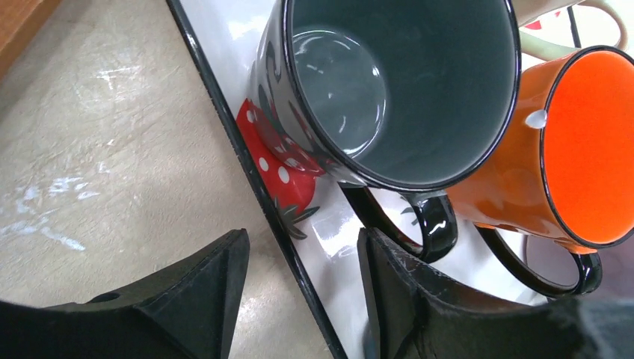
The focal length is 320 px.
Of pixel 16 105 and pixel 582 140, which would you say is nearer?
pixel 16 105

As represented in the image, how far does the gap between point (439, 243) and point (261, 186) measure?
89 mm

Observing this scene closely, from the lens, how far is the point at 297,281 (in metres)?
0.175

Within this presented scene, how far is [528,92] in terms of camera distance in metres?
0.134

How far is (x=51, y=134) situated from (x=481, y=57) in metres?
0.183

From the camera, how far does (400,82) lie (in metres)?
0.165

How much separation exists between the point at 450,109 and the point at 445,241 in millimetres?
55

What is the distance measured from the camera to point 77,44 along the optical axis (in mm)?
142

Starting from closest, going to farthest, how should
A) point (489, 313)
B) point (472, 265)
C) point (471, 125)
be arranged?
point (489, 313), point (471, 125), point (472, 265)

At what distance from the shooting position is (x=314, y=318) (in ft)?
0.613

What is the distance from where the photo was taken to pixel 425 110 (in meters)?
0.148

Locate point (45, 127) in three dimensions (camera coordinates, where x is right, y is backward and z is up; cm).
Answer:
(-12.1, -13.9, 2.4)

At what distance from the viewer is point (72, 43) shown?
14.1 centimetres

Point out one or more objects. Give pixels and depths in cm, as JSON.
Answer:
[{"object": "orange cup", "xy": [583, 149], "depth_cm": 15.8}, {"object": "dark grey-green cup", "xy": [389, 82], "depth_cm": 17.2}]

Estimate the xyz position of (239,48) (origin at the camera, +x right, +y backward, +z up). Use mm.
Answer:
(-42, -164, 69)

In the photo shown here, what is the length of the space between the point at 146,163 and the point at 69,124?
35 millimetres

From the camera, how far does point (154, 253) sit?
0.156 m

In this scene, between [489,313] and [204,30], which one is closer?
[489,313]
